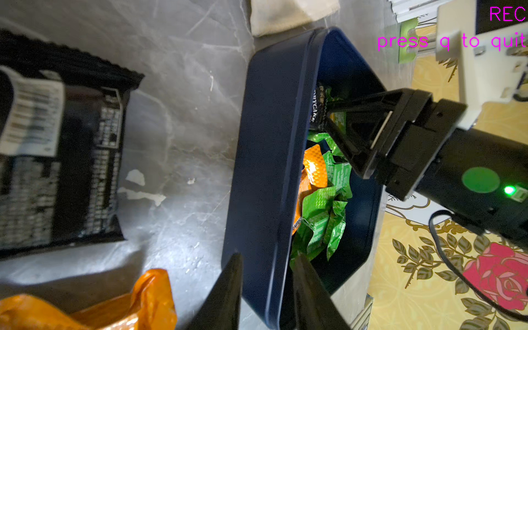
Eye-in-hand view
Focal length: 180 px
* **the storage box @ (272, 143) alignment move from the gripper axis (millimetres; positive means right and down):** (+4, -45)
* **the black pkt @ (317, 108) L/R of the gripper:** right
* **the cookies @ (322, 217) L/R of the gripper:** right
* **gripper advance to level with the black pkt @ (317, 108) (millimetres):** 113
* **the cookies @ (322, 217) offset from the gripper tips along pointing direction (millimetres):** 87
